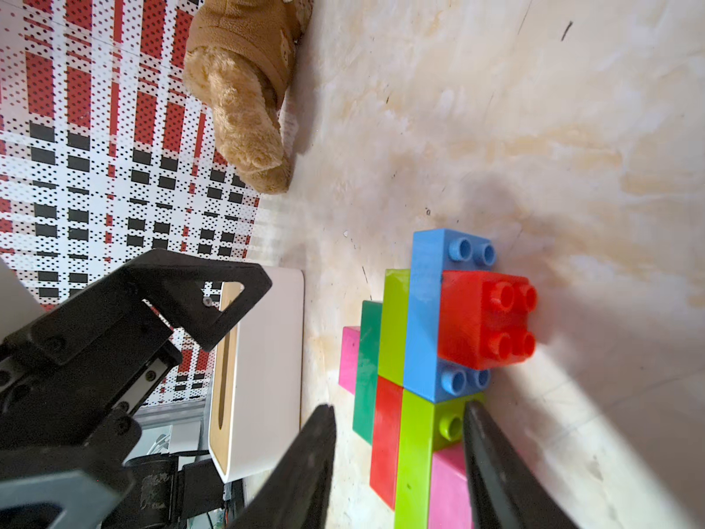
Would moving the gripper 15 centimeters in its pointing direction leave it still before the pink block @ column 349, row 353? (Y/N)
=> N
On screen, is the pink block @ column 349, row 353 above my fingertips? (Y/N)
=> Y
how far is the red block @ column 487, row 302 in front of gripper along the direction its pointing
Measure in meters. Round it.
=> 0.03 meters
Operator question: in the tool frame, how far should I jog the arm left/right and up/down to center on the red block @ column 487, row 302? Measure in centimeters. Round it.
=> Right by 3 centimeters and up by 3 centimeters
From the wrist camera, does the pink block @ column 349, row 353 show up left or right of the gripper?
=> Left
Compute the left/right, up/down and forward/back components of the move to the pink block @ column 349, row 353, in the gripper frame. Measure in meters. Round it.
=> Left by 0.03 meters, down by 0.03 meters and forward by 0.07 meters
